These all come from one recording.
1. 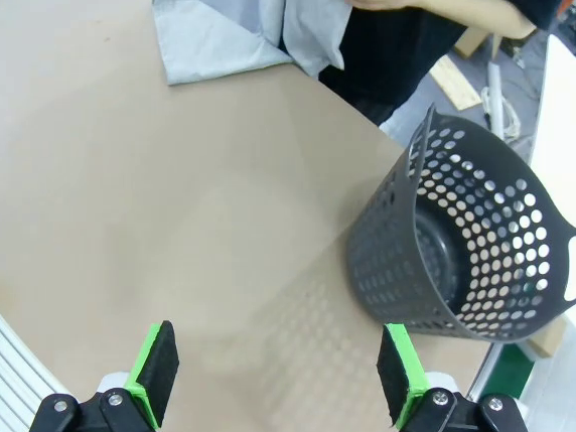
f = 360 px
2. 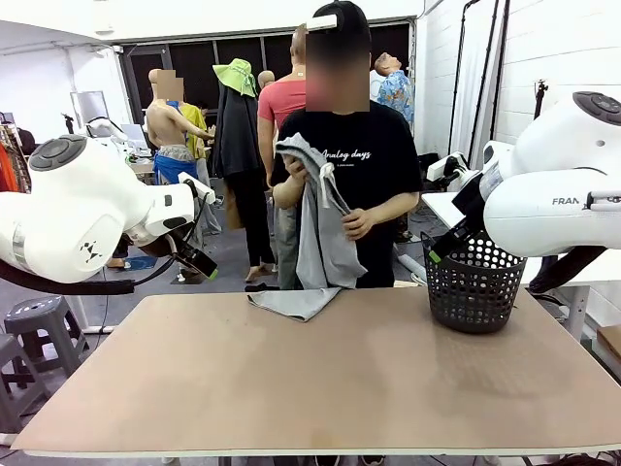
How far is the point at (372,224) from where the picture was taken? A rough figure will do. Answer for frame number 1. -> That's 40 cm.
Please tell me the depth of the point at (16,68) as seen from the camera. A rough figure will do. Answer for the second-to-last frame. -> I'd estimate 47 cm.
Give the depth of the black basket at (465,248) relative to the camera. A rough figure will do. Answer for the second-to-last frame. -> Approximately 51 cm.
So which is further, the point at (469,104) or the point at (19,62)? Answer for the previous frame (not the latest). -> It's the point at (469,104).
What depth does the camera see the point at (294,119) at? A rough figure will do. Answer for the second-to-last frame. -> Somewhere near 56 cm.
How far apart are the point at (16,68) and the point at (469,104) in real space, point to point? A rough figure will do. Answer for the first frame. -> 253 cm
